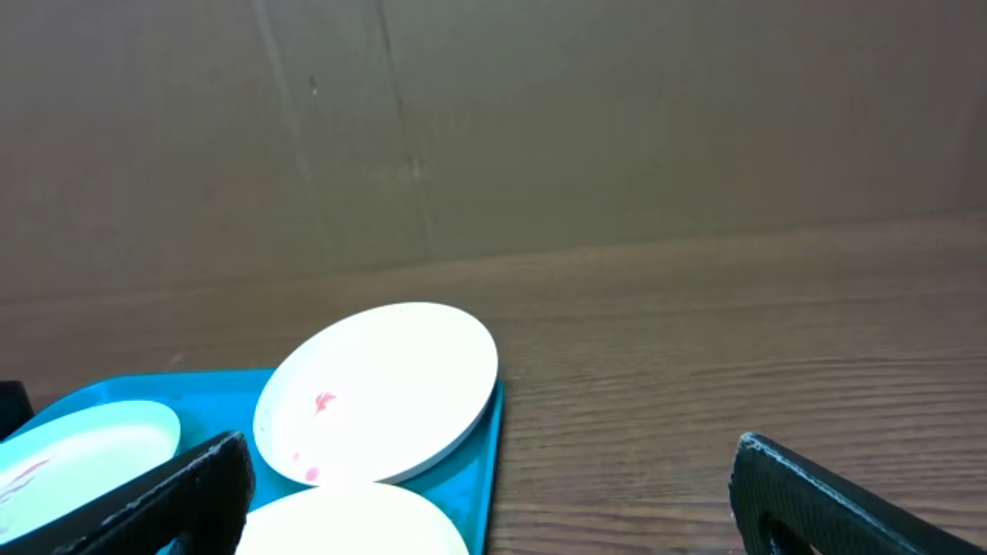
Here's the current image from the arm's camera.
fingertip-to-white plate located at (375,395) distance: 325 millimetres
